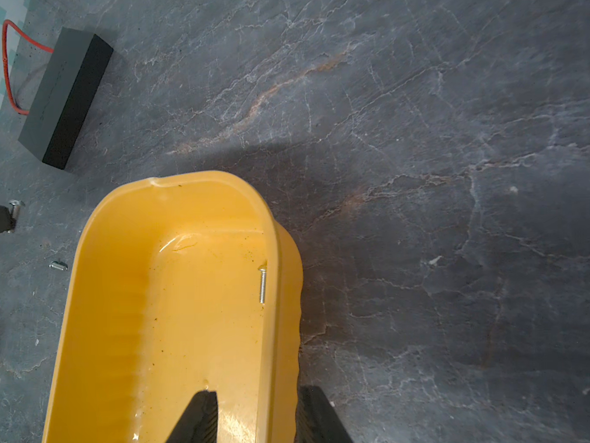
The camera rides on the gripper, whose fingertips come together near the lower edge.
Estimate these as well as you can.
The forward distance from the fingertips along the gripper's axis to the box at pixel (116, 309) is 13.7 centimeters.
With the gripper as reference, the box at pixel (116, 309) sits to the left.
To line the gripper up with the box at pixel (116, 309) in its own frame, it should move 12.1 centimeters to the left and 6.8 centimeters down.
